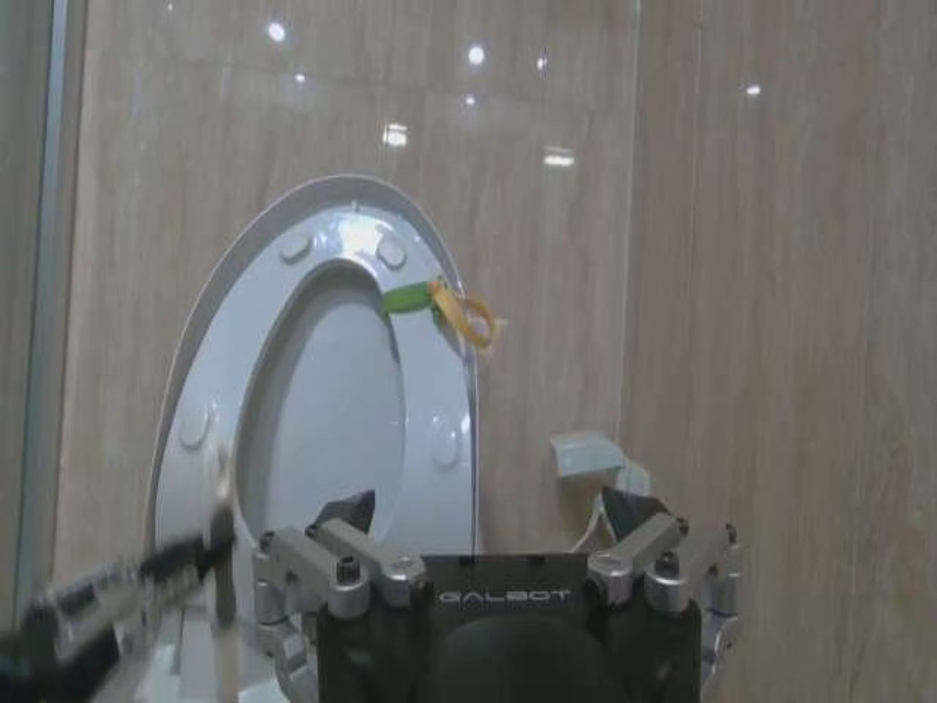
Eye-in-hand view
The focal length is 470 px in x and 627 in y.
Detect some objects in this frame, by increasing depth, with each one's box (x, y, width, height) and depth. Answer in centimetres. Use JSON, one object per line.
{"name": "green and yellow strap", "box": [382, 278, 113, 71], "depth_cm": 59.5}
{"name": "white toilet", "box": [136, 176, 343, 526], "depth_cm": 63.1}
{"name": "white plastic wall fixture", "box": [549, 431, 103, 64], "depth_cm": 81.4}

